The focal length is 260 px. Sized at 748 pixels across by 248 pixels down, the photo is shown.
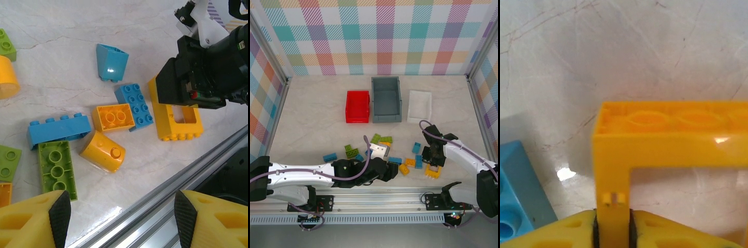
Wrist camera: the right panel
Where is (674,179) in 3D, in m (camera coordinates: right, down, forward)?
(0.021, 0.023, 0.107)

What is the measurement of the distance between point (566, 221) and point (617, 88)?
0.049 meters

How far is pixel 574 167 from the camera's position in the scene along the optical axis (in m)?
0.106

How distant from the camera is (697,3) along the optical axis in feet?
0.273

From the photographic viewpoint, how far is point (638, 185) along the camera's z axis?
0.357 ft

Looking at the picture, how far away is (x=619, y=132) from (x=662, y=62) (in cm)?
3.1

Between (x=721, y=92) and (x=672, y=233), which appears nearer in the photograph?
(x=672, y=233)

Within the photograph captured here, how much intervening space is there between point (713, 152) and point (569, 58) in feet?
0.186

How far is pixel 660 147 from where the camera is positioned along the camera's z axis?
70 mm

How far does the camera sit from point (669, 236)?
0.070 metres

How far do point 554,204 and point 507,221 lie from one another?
2.8 centimetres

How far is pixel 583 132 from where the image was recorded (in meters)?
0.100

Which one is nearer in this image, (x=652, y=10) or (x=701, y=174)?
(x=652, y=10)

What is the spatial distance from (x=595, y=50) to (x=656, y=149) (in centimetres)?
4.2

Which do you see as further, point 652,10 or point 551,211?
point 551,211

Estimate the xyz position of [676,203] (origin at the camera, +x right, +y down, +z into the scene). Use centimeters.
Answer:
(2.3, 3.5, 11.2)

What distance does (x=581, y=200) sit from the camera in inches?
4.40

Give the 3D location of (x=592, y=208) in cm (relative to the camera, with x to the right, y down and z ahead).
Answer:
(-1.4, 3.8, 11.3)

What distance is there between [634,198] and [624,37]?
0.219 feet

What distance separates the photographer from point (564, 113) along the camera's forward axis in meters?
0.097

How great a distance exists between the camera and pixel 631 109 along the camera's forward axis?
90 millimetres
